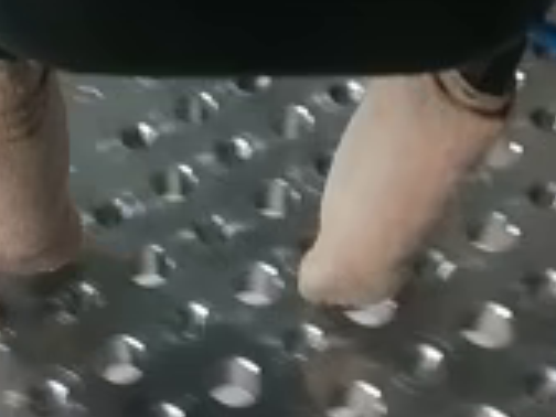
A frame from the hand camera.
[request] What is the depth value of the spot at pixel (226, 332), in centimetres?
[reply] approximately 17.7 centimetres
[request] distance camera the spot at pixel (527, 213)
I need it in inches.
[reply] approximately 7.7 inches
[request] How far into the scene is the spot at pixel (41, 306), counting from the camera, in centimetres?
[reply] approximately 17.8 centimetres
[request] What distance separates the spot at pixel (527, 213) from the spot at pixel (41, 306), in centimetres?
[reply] approximately 9.2 centimetres
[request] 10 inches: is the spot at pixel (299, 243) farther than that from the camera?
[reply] no
